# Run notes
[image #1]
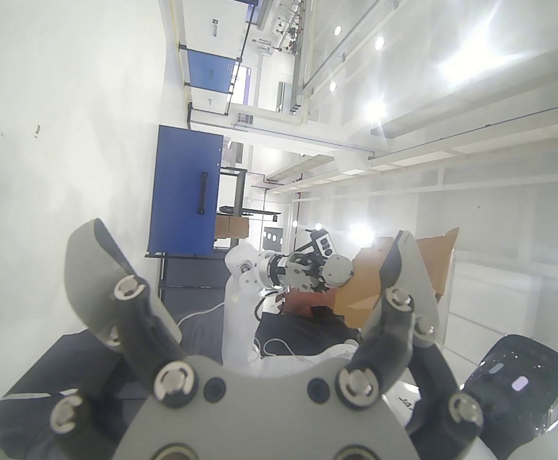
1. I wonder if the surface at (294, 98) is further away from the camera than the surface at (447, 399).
yes
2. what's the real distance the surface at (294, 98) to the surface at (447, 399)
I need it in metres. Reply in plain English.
Straight line: 7.08 metres.
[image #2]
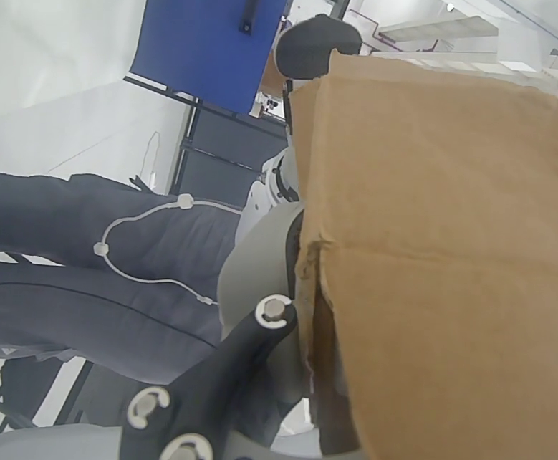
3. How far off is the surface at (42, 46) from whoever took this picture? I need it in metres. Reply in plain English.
That's 0.32 metres.
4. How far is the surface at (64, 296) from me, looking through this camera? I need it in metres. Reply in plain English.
I'd say 0.72 metres.
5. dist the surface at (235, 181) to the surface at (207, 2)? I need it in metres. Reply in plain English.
Straight line: 3.90 metres.
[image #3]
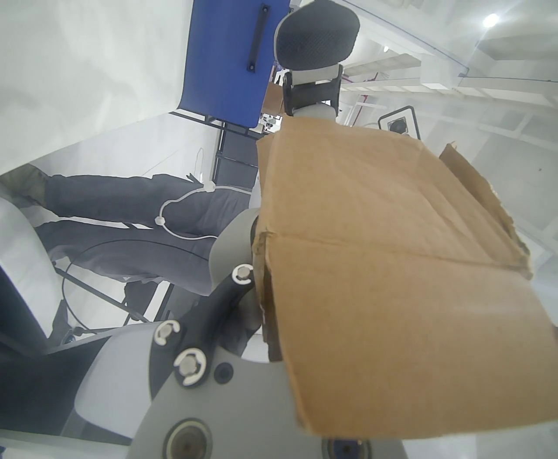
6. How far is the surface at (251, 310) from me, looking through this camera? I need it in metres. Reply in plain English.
It's 0.08 metres away.
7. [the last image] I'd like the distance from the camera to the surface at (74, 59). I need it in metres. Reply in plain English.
It's about 0.18 metres away.
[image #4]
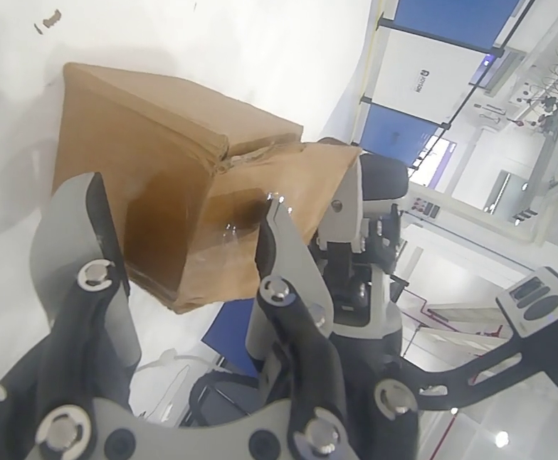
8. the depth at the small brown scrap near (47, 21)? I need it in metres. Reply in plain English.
It's about 0.10 metres away.
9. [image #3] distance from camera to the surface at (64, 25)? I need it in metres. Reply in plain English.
Depth: 0.16 metres.
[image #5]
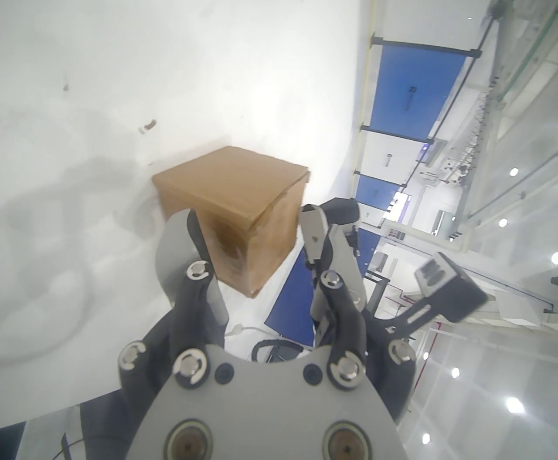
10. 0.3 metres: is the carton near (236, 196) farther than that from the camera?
no
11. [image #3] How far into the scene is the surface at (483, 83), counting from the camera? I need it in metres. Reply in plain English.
Looks like 3.93 metres.
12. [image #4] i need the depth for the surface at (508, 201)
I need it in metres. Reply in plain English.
It's roughly 6.17 metres from the lens.
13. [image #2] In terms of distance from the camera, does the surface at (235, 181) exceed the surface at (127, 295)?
yes
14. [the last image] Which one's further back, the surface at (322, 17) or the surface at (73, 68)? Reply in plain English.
My answer is the surface at (322, 17).
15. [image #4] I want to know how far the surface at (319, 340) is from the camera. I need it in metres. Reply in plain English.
The camera is 0.08 metres from the surface at (319, 340).
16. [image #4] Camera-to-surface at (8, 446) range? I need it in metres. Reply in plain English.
The surface at (8, 446) sits about 0.06 metres away.
